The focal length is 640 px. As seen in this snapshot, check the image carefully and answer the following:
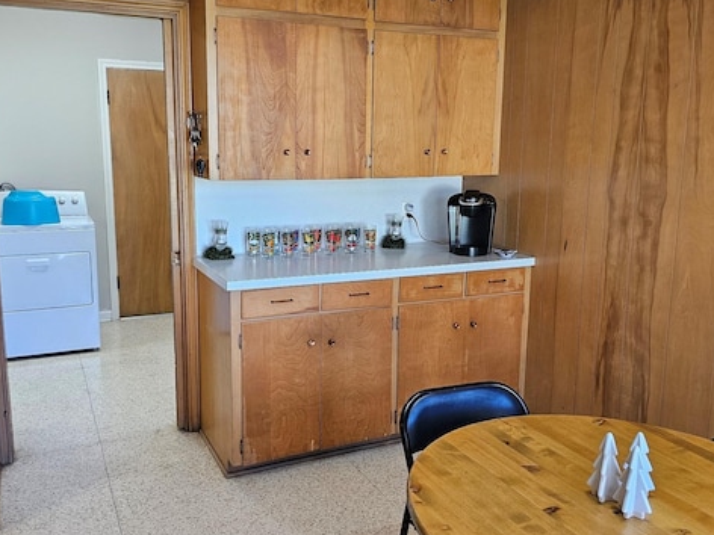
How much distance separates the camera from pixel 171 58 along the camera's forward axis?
2.92 m

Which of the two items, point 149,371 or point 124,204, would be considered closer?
point 149,371

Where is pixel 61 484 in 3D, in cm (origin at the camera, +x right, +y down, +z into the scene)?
(-130, 95, 276)

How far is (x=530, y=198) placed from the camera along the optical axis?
3.26 metres

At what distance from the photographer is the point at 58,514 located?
2532 mm

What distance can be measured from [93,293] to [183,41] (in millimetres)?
2245

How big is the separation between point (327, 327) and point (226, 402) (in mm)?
561

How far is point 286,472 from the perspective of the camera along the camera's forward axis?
290 cm

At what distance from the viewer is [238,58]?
2.76 meters

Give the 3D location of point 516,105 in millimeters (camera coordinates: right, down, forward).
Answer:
(810, -829, 3289)

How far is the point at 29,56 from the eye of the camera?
4538 millimetres

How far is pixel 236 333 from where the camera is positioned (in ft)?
8.83

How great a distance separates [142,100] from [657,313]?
3.97 metres

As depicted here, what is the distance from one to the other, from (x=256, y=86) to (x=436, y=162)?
39.9 inches

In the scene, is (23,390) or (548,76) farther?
(23,390)

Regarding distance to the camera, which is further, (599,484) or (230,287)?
(230,287)

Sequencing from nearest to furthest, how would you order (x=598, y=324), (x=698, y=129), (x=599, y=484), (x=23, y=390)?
(x=599, y=484), (x=698, y=129), (x=598, y=324), (x=23, y=390)

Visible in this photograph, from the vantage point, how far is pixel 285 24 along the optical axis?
2.82m

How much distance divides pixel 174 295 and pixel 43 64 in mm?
2614

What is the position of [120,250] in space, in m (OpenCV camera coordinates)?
(-1.92, -0.14, 5.09)

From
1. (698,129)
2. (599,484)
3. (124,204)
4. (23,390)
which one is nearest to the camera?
(599,484)

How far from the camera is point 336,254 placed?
3.28 meters

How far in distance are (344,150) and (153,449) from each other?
67.9 inches
